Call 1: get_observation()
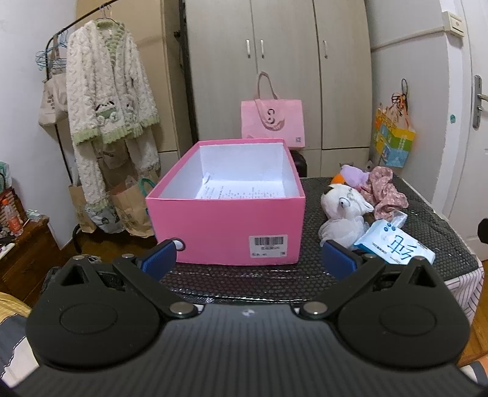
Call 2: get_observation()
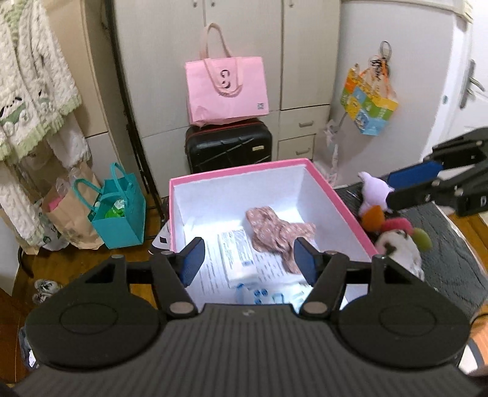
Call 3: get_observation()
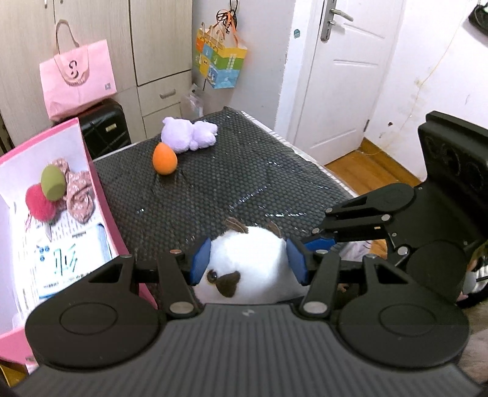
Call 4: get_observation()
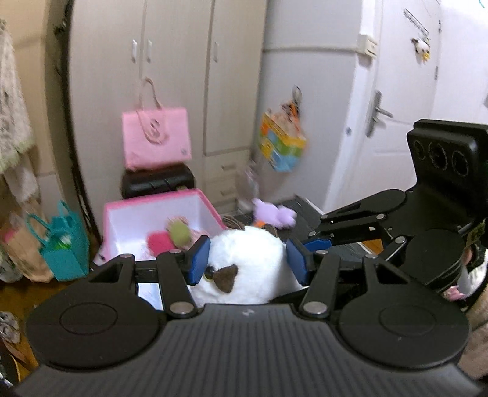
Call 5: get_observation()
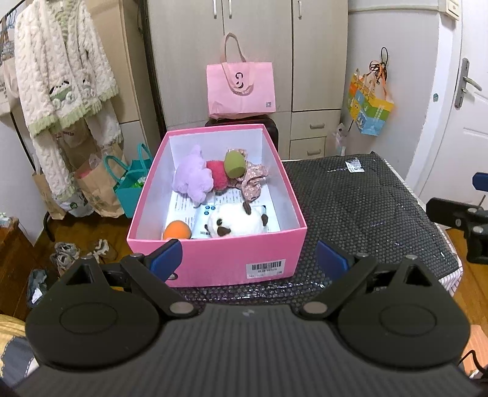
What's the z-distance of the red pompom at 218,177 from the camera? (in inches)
16.4in
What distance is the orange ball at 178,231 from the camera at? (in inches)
13.1in
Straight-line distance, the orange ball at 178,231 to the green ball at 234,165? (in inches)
6.0in
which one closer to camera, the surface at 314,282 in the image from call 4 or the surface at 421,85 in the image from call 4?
the surface at 314,282 in the image from call 4
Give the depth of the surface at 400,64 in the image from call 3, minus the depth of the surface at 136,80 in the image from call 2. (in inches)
11.5in
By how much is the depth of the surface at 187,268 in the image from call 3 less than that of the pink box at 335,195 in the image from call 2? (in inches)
6.8in
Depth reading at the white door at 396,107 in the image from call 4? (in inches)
37.6in
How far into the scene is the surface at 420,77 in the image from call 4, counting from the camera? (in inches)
36.9in
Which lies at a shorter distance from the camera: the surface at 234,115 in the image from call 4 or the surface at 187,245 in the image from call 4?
the surface at 187,245 in the image from call 4
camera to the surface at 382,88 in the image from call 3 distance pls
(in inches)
49.4in
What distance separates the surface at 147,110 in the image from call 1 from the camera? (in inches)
44.1in
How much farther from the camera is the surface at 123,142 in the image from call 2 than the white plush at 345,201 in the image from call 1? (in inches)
30.3in
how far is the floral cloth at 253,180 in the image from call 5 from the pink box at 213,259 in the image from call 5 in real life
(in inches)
7.8in
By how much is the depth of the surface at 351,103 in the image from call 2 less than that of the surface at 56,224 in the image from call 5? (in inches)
11.8in
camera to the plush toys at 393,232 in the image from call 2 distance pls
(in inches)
11.0in
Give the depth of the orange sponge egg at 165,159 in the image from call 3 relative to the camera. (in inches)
13.2in
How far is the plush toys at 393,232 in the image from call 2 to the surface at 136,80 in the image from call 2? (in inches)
38.4in
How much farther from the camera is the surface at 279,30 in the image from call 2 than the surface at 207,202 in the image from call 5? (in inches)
16.8in
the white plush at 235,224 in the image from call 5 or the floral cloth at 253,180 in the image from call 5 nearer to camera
the white plush
